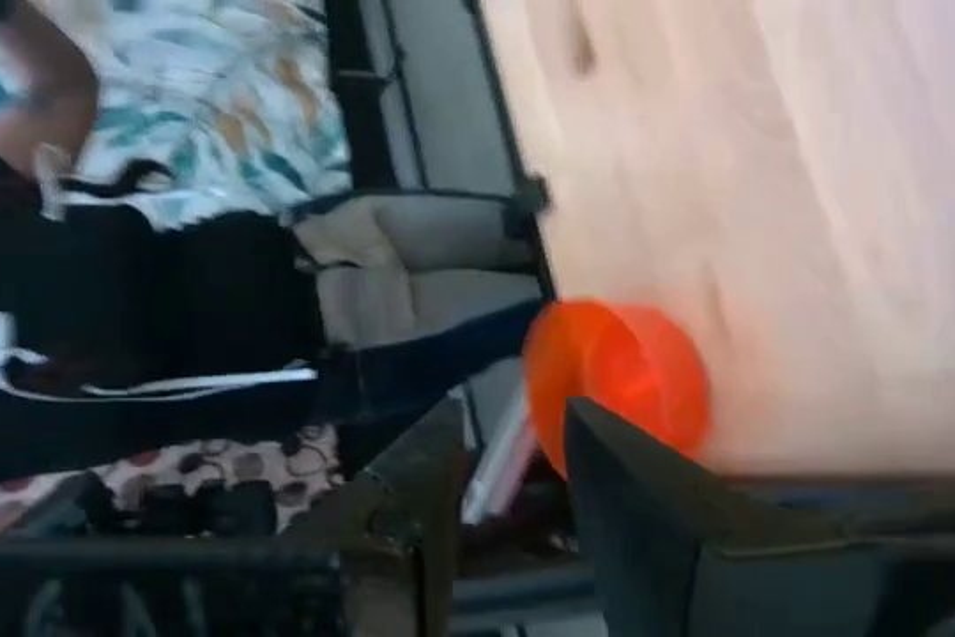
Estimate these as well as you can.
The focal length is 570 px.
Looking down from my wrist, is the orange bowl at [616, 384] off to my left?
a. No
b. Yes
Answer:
a
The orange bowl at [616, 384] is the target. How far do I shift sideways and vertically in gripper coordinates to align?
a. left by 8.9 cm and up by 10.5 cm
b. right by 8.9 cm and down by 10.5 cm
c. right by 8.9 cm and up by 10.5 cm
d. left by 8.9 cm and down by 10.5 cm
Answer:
b
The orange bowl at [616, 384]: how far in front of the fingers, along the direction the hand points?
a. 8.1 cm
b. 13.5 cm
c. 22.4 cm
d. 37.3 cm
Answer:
c
